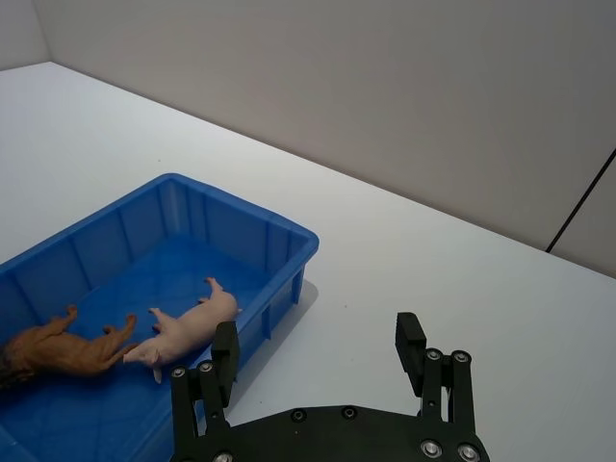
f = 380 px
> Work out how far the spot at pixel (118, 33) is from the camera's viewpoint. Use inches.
25.8
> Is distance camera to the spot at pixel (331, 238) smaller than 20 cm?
No
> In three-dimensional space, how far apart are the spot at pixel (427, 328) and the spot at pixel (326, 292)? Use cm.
10.2
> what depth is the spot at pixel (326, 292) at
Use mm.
379
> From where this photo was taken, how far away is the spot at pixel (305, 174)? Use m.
0.547
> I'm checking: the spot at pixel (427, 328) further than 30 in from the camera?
No
